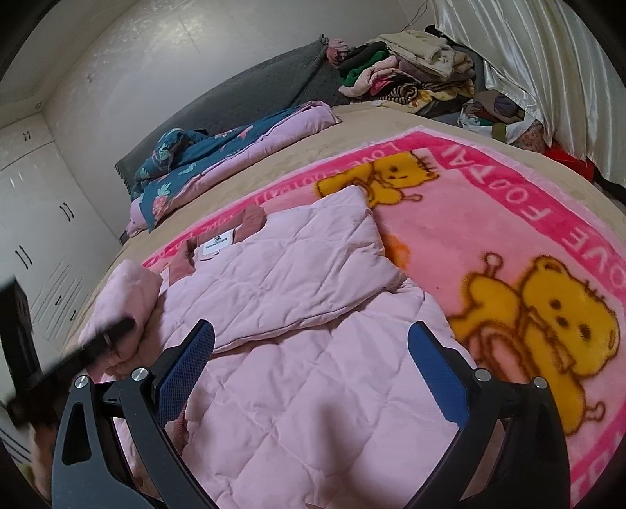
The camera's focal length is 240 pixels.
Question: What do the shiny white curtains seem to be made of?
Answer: Satin-like fabric

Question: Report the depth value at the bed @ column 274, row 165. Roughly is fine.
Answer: Approx. 88 cm.

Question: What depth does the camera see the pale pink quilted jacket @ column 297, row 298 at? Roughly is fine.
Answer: Approx. 22 cm.

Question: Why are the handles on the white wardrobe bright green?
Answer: The handles on the white wardrobe are actually dark, not bright green.

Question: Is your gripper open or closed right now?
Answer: My gripper is open, with its two jaws spread apart.

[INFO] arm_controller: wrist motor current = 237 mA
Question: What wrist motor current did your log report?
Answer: The log reported a wrist motor current of 237 mA.

